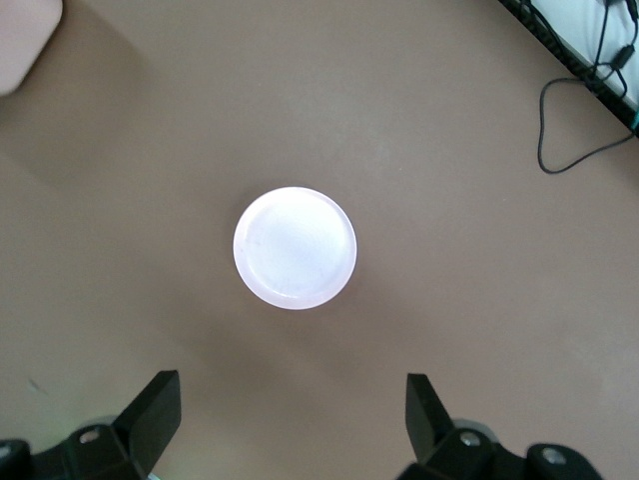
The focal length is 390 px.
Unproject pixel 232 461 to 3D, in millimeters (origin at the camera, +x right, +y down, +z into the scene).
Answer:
(-154, 375, 656)

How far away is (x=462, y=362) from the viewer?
607 millimetres

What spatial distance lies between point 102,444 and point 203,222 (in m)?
0.518

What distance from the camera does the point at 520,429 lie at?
0.617 meters

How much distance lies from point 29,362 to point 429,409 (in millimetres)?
768

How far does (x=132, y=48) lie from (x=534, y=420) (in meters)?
0.846

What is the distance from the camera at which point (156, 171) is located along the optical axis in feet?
1.940

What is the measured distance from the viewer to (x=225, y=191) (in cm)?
59.0

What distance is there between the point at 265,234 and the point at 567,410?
1.813ft

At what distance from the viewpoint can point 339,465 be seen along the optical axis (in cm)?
64.4

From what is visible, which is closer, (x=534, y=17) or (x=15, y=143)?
(x=534, y=17)

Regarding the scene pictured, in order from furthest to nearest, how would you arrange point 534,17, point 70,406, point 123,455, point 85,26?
point 70,406, point 85,26, point 534,17, point 123,455

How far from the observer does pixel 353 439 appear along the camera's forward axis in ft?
2.088

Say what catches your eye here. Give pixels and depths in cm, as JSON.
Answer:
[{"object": "pink plate", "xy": [295, 249], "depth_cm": 59.3}]

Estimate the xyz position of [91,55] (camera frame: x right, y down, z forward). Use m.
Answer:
(-0.344, -0.278, 0.571)

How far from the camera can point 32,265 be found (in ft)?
2.052

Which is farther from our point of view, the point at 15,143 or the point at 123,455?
the point at 15,143

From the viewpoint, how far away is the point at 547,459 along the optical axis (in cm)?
9.4
